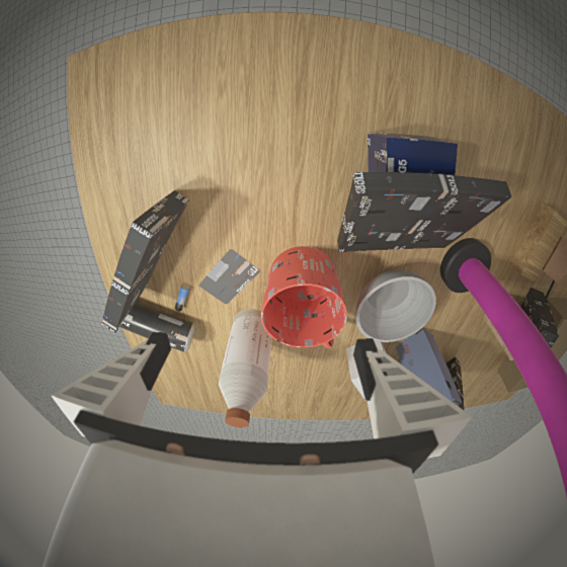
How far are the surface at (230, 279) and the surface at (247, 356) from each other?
0.115 m
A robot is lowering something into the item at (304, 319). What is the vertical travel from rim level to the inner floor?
0.086 m
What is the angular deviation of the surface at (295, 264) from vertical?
1°
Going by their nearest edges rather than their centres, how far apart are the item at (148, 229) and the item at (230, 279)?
0.073 m
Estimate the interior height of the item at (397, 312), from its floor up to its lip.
0.046 m
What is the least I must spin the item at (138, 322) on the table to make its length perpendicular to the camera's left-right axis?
70°
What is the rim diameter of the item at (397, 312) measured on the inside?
0.109 m
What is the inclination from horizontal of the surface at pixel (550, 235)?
1°
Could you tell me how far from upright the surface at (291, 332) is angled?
0°
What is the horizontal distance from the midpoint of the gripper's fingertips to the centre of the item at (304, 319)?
0.125 m
